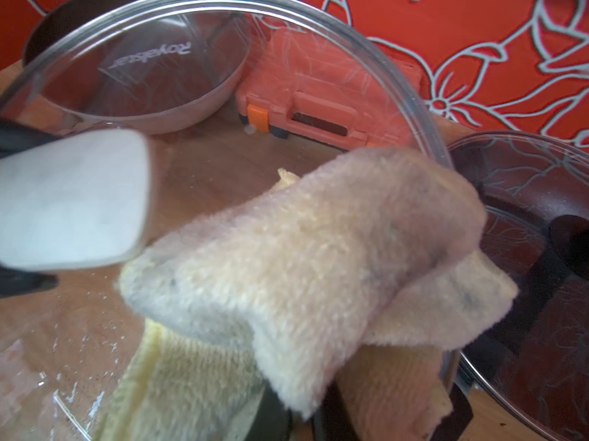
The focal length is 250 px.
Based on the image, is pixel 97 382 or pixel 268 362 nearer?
pixel 268 362

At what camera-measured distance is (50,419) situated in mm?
252

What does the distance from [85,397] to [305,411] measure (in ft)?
1.038

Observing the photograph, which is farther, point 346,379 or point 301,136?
point 301,136

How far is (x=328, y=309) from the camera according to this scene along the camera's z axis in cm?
7.1

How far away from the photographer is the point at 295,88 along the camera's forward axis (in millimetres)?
375

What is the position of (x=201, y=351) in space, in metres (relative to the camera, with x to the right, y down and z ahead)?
(-0.032, 0.042, 0.087)

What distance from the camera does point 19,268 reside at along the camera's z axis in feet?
0.285

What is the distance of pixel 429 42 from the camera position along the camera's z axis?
39.3cm

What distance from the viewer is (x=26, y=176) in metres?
0.087

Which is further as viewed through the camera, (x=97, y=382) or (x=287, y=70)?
(x=287, y=70)

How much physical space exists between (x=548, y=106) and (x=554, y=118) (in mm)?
23

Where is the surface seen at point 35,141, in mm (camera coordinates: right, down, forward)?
(-95, -27, 93)

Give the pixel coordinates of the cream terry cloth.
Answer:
(300,267)

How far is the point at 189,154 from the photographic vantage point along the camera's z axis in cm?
38.8

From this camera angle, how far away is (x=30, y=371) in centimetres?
26.8

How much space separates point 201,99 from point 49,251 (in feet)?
0.977

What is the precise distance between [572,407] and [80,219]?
0.458 meters
